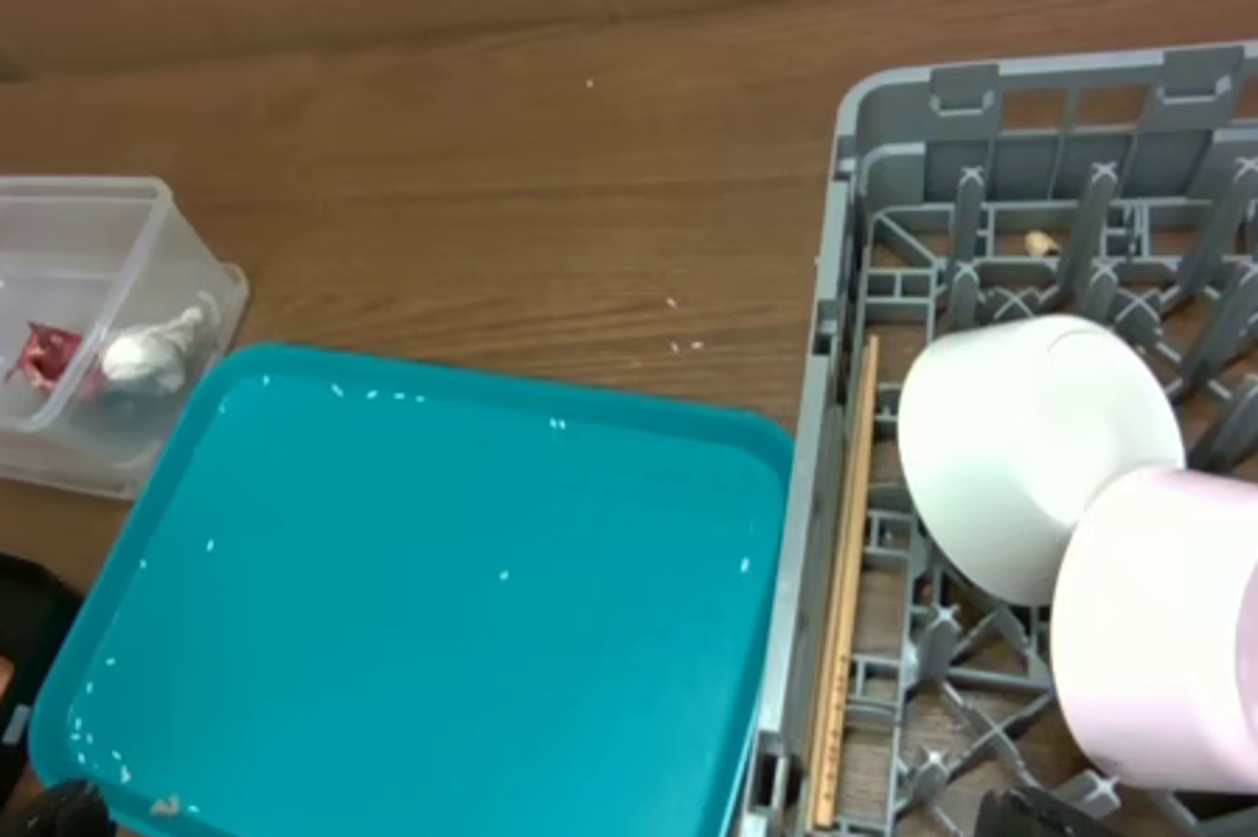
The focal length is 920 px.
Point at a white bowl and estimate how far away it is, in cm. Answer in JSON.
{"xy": [1037, 417], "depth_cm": 32.4}
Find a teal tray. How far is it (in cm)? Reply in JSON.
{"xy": [400, 695], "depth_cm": 48.7}
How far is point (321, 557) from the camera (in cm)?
54.1
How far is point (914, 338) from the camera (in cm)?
48.1
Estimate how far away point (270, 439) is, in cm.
59.3
